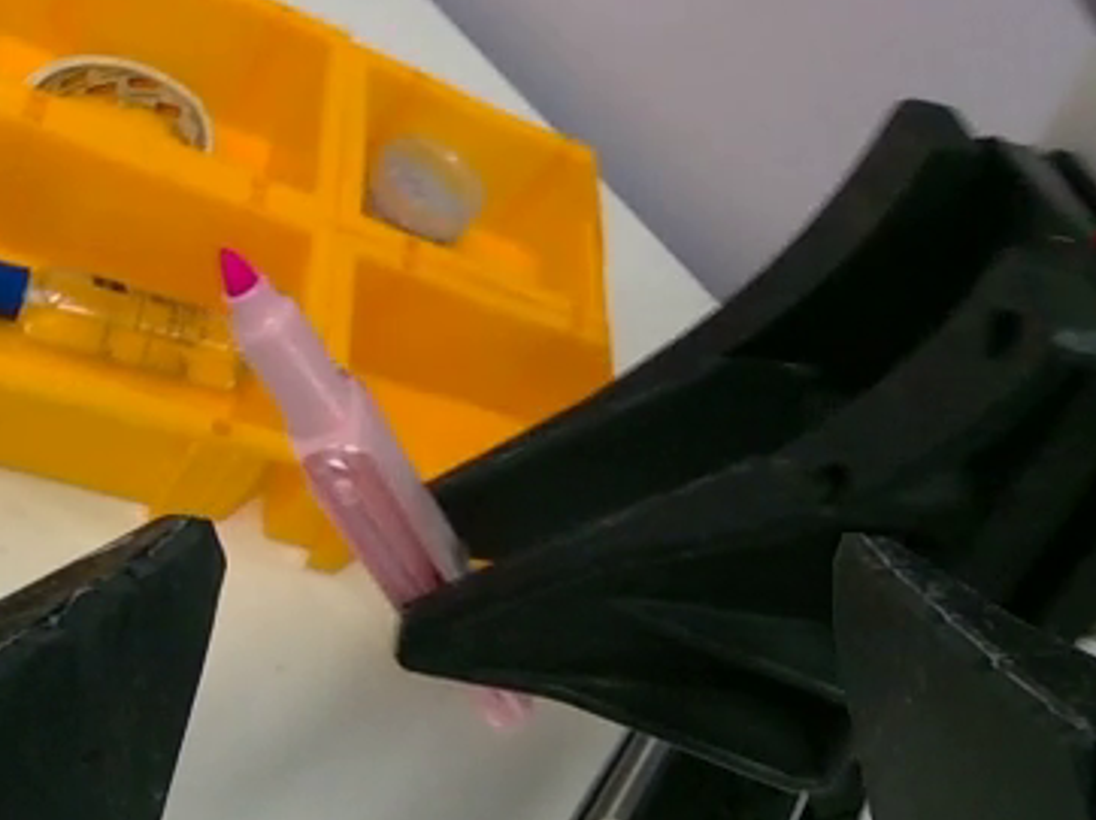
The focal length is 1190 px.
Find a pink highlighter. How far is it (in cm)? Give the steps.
Location: (367, 488)
Edge pixels: (295, 442), (367, 397)
Apparent size = sqrt((367 - 295)^2 + (442 - 397)^2) = 85 px
Physical size: about 1.3 cm
Depth = focal length * physical size / apparent size = 1190 * 1.3 / 85 = 18.2 cm
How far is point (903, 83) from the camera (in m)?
0.688
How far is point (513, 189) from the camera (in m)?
0.640
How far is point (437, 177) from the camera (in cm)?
59.7
